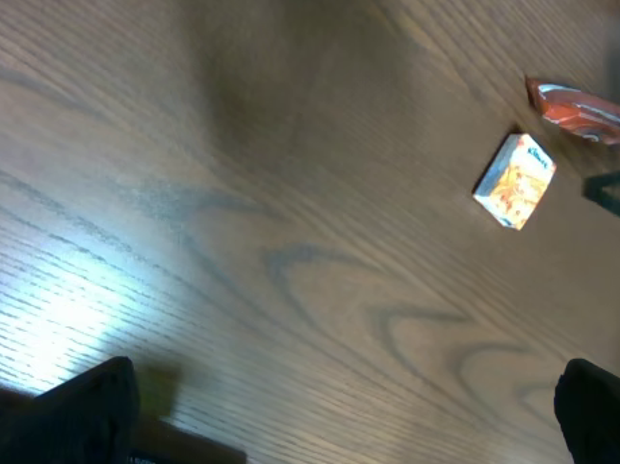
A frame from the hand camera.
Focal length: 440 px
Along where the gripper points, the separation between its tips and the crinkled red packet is 0.364 metres.
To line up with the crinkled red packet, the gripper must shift right.
